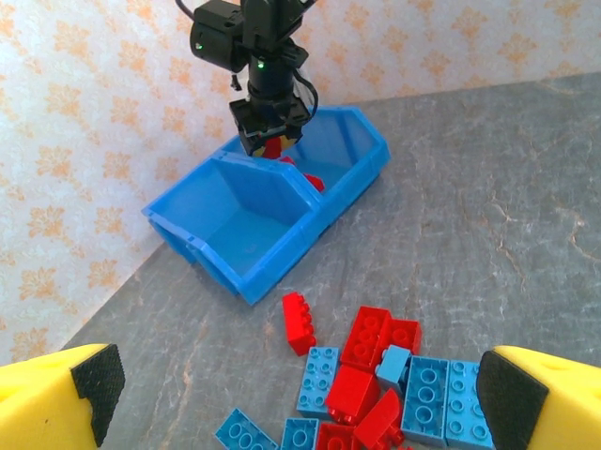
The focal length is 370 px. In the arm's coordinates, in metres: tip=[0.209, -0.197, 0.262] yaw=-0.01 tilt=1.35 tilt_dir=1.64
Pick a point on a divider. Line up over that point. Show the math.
Divider: pixel (299, 183)
Where the gripper would land: below the picture
Offset right in the picture ≈ -0.067 m
Offset up in the picture ≈ 0.358 m
Picture right, in the arm's axes = (cos(yaw), sin(yaw)) = (cos(-0.01), sin(-0.01)) = (1.000, -0.010)
Picture up, in the arm's axes = (-sin(yaw), cos(yaw)) = (0.010, 1.000)
Move = offset right * picture right + offset up * picture up = -0.067 * (1.000, -0.010) + 0.358 * (0.010, 1.000) = (-0.063, 0.359) m
Target = tip + move = (0.209, -0.197) + (-0.063, 0.359) = (0.146, 0.162) m
Length of the move = sqrt((-0.063)^2 + 0.359^2) = 0.364 m
Lined up to begin with (within 0.02 m)? 0.364 >= 0.02, so no
